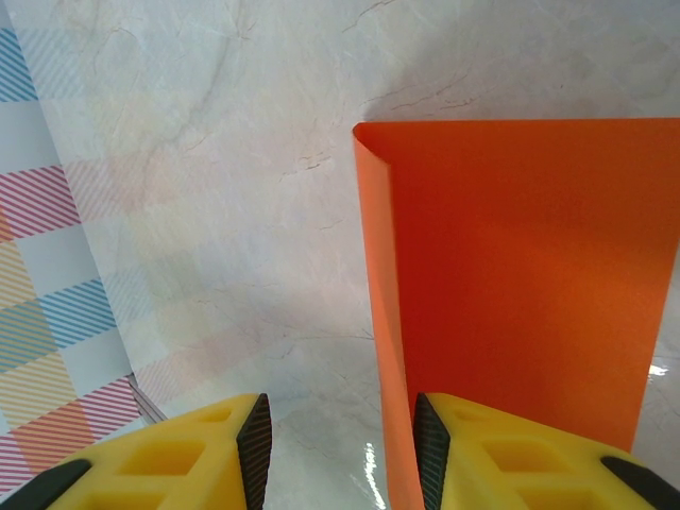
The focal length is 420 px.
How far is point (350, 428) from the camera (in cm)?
22.7
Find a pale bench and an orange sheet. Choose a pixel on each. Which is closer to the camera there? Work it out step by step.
Pale bench: pixel (213, 160), depth ≈ 24.1 cm
Orange sheet: pixel (510, 277), depth ≈ 12.4 cm
Depths: 12.4 < 24.1
Closer to the camera: orange sheet
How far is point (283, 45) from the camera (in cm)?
16.8
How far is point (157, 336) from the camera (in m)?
0.464
